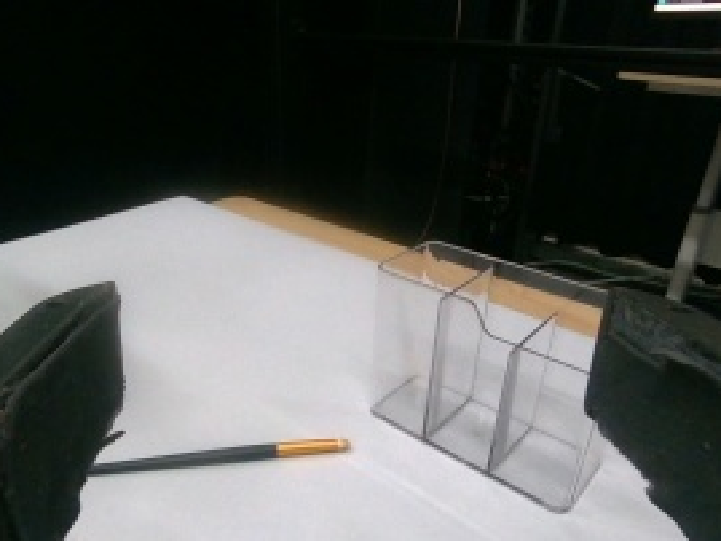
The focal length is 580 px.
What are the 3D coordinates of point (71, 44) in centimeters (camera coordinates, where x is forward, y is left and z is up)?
(115.8, 60.0, 47.1)

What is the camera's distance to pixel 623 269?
2.144 m

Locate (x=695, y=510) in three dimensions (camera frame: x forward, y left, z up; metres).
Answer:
(0.076, -0.041, -0.030)

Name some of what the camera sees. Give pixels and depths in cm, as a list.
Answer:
- pencil (218, 456): 32.2 cm
- organizer (491, 370): 30.7 cm

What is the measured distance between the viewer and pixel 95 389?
8.2cm

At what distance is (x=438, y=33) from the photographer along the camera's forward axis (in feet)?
4.868

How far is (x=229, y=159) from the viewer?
1650mm

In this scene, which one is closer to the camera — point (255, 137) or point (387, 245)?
point (387, 245)

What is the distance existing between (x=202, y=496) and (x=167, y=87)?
1.293 m

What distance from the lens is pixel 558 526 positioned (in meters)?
0.301

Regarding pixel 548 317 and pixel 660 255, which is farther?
pixel 660 255

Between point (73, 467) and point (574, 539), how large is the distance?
28.1 centimetres

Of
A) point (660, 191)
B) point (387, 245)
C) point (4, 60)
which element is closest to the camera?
point (387, 245)

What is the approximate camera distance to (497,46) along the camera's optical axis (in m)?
1.170

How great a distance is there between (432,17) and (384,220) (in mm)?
553

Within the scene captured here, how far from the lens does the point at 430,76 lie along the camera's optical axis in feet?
5.168

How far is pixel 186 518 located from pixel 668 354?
0.875ft

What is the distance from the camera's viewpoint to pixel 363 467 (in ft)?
1.080
